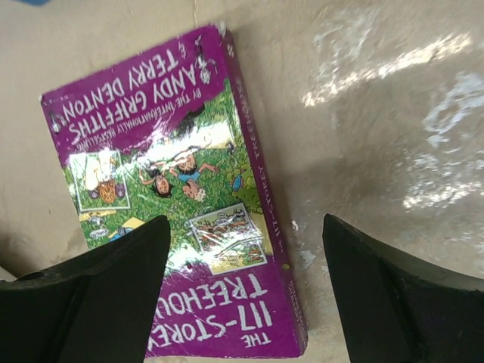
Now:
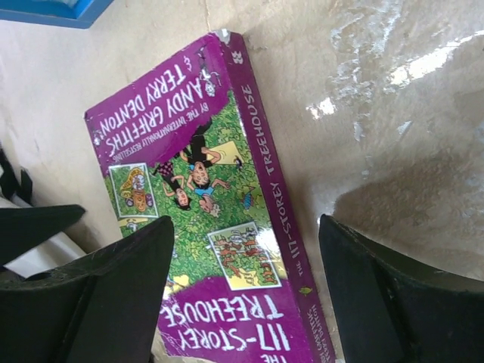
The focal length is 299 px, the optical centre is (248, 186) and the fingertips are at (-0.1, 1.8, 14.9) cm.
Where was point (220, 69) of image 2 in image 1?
[217, 59]
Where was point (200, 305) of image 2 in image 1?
[175, 297]
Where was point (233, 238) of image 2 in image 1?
[218, 221]
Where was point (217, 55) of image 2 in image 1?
[215, 45]
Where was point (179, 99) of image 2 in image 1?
[168, 85]
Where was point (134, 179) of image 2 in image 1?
[103, 168]
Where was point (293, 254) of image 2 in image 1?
[276, 233]
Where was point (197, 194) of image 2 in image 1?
[181, 180]
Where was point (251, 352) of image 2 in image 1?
[230, 335]
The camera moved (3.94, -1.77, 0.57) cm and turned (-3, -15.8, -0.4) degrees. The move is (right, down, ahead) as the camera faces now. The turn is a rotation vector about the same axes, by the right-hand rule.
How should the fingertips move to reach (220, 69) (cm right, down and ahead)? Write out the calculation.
Match in image 1: (217, 59)
Lens distortion: small
Without the rotation = (217, 59) rotated by (3, 15.8, 0.4) degrees = (301, 39)
Shift in x = 301 − 220 = 81 px
Pixels from centre = 301 − 248 = 53 px
Depth = (focal length × move right − pixels from centre × move ahead) ÷ shift = (299 × 3.94 − 53 × 0.57) ÷ 81 = (1178.06 − 30.21) ÷ 81 = 1147.85 ÷ 81 = 14.2 cm
Right of the camera = (x − centre x) × depth ÷ focal length = (220 − 248) × 14.2 ÷ 299 = -1.3 cm
Down from the camera = (y − centre y) × depth ÷ focal length = (69 − 186) × 14.2 ÷ 299 = -5.6 cm
Offset = (right, down, depth) − fingertips = (-1.3, -5.6, 14.2) − (-0.1, 1.8, 14.9) = (-1.2, -7.4, -0.7) cm
Would the fingertips close on that exact spot? no
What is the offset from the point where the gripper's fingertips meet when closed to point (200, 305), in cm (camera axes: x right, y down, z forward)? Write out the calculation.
Match in image 1: (175, 297)
Lens distortion: small
Without the rotation = (175, 297) rotated by (3, 15.8, 0.4) degrees = (259, 276)
Shift in x = 259 − 200 = 59 px
Pixels from centre = 259 − 248 = 11 px
Depth = (focal length × move right − pixels from centre × move ahead) ÷ shift = (299 × 3.94 − 11 × 0.57) ÷ 59 = (1178.06 − 6.27) ÷ 59 = 1171.79 ÷ 59 = 19.9 cm
Right of the camera = (x − centre x) × depth ÷ focal length = (200 − 248) × 19.9 ÷ 299 = -3.2 cm
Down from the camera = (y − centre y) × depth ÷ focal length = (305 − 186) × 19.9 ÷ 299 = 7.9 cm
Offset = (right, down, depth) − fingertips = (-3.2, 7.9, 19.9) − (-0.1, 1.8, 14.9) = (-3.1, 6.1, 5.0) cm
Would the fingertips close on that exact spot? no
